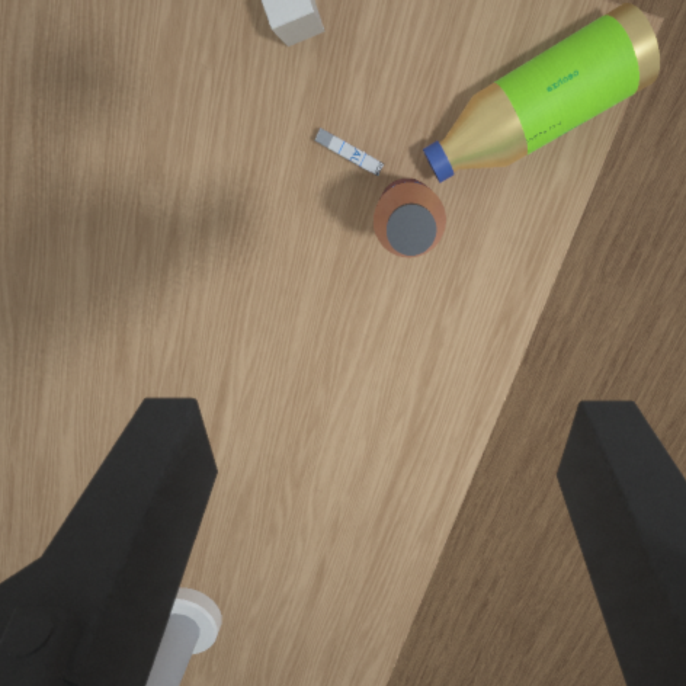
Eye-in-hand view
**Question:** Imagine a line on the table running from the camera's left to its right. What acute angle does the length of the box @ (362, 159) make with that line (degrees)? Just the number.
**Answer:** 27

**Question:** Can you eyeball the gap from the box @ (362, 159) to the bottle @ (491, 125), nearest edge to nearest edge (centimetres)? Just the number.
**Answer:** 3.4

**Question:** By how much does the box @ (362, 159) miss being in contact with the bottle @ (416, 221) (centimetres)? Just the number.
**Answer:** 1.2

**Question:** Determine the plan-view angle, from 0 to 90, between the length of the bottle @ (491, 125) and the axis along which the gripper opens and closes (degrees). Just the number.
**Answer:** 29

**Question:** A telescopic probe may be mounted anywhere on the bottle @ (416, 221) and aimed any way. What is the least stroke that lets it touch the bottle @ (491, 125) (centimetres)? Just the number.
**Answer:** 0.9

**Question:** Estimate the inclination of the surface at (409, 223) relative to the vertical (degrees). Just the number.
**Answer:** 90

